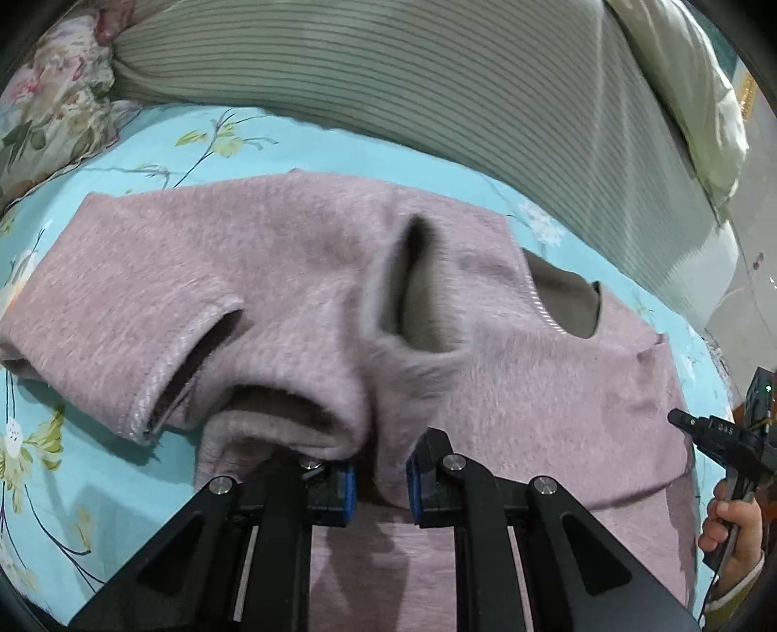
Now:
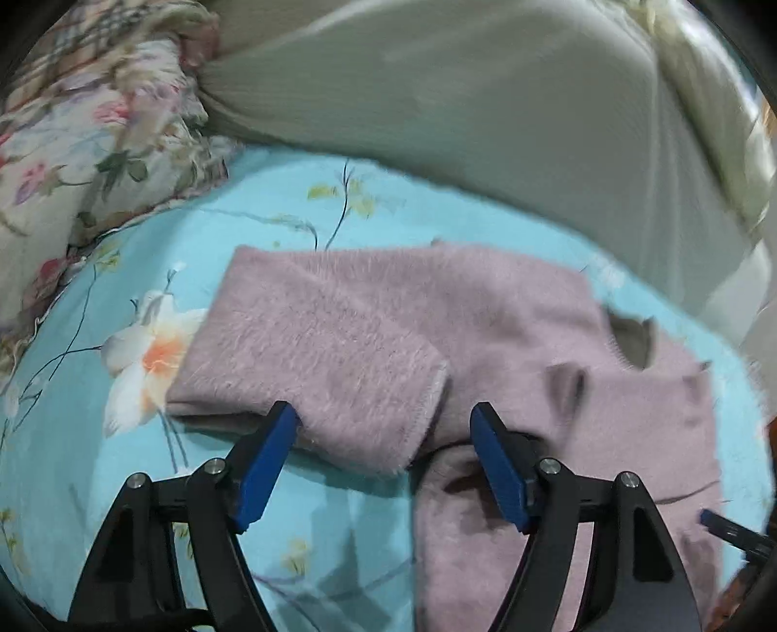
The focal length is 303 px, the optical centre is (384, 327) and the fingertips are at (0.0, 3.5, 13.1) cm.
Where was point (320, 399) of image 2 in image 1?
[65, 333]
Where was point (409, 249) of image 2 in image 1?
[253, 178]
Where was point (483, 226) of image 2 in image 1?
[373, 163]
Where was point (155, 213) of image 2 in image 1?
[50, 179]
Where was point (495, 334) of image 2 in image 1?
[327, 267]
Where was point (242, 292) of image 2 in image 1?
[66, 234]
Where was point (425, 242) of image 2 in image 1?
[282, 175]
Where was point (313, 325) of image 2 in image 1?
[105, 259]
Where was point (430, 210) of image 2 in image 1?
[306, 147]
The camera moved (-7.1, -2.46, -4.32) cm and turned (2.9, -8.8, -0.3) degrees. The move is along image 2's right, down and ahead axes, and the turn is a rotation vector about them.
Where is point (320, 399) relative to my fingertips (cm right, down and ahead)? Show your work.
Match in image 1: (65, 333)
Lens distortion: too large to triangulate
Depth by eye ≈ 12.4 cm
Right of the camera ≈ -2.7 cm
Down from the camera ≈ 3.1 cm
From the fingertips = (right, down, depth) - fingertips = (-2.7, 3.1, 12.4) - (0.0, 3.5, 13.1) = (-2.7, -0.4, -0.7) cm
Is that point where the fingertips would close? maybe
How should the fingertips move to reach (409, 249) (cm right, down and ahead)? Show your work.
Match in image 1: (253, 178)
Lens distortion: too large to triangulate
Depth by eye ≈ 21.9 cm
Right of the camera ≈ 1.9 cm
Down from the camera ≈ -5.8 cm
From the fingertips = (right, down, depth) - fingertips = (1.9, -5.8, 21.9) - (0.0, 3.5, 13.1) = (1.9, -9.3, 8.8) cm
Is that point where the fingertips would close? no
